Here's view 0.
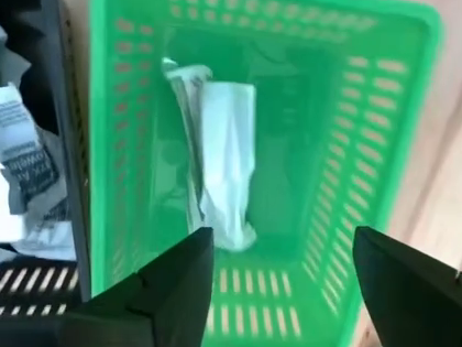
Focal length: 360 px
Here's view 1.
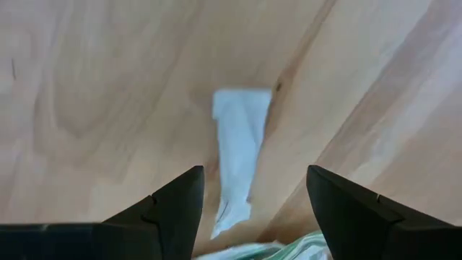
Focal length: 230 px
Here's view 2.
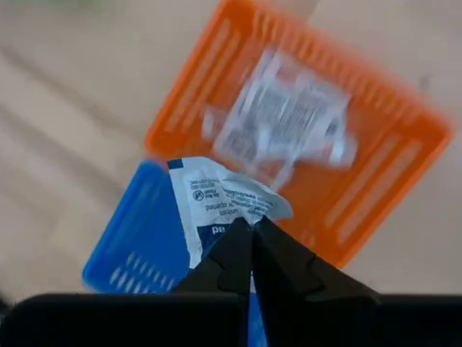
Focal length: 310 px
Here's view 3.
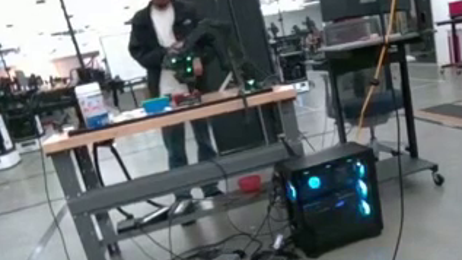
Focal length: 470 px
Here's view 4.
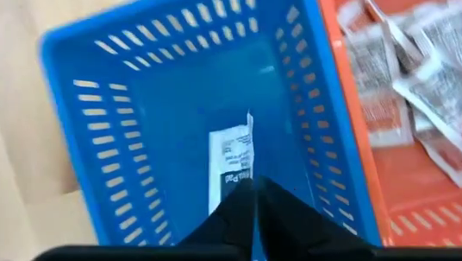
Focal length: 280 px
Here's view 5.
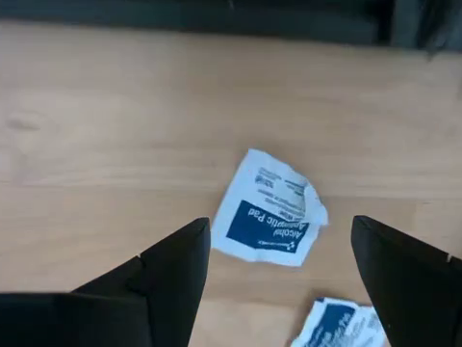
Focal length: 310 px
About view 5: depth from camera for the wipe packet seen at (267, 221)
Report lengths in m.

About 0.138 m.

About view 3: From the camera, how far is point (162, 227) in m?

About 2.505 m.

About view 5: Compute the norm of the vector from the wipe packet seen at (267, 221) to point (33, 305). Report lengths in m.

About 0.109 m.

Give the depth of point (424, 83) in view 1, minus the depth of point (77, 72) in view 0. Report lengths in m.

-0.039 m.

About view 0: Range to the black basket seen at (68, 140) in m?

About 0.120 m.

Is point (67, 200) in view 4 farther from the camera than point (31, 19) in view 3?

No.

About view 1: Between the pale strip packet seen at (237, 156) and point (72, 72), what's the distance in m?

About 0.083 m.

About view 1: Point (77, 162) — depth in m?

About 0.113 m.

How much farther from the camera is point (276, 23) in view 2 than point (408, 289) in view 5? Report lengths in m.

0.112 m.

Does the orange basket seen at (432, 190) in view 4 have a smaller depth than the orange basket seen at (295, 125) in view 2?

Yes.

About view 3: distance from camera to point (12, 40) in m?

About 4.374 m.

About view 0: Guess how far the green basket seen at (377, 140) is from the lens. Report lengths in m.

About 0.139 m.

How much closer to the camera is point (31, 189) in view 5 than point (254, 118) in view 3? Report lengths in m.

2.259 m.

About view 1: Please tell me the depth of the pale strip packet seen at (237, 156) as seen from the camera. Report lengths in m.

About 0.122 m.

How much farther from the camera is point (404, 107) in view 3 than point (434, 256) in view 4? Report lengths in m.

2.560 m.

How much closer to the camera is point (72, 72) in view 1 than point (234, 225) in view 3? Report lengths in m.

2.406 m.

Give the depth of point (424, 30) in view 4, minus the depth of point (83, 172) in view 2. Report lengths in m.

-0.132 m.

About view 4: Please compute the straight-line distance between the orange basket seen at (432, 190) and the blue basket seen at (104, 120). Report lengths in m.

About 0.180 m.

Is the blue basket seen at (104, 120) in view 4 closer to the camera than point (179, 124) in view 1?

No.

